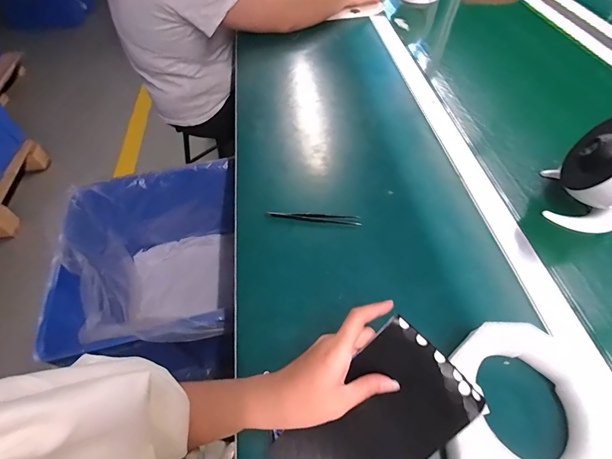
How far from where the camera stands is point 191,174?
79.6cm

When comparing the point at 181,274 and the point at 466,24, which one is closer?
the point at 181,274

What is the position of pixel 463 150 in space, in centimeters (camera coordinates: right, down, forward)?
(27.3, -13.7, 55.4)

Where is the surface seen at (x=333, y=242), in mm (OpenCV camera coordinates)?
(37, 17, 434)

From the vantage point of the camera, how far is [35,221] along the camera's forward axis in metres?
1.42

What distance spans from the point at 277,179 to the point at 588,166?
0.42 m

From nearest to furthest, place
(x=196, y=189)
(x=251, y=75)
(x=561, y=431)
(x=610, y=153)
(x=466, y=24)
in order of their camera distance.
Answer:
1. (x=561, y=431)
2. (x=610, y=153)
3. (x=251, y=75)
4. (x=196, y=189)
5. (x=466, y=24)

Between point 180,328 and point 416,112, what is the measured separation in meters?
0.58

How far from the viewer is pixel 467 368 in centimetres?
30.4

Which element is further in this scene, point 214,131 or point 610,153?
point 214,131

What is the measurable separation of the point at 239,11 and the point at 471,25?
113.5 cm

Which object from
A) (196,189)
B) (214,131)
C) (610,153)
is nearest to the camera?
(610,153)

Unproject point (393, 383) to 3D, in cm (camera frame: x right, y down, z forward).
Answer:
(7.5, 13.3, 27.6)

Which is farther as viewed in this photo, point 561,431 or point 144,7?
point 144,7

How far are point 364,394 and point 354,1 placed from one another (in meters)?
0.96

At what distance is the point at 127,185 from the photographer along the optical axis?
770 millimetres

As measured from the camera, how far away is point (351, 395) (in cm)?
26.6

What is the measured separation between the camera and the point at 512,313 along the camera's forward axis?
0.37 metres

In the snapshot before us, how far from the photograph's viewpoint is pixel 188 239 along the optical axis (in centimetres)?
97.5

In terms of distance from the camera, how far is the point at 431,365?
0.28 meters

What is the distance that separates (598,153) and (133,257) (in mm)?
1020

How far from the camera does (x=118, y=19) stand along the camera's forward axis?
78.1 centimetres

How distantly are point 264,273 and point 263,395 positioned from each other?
16.5cm
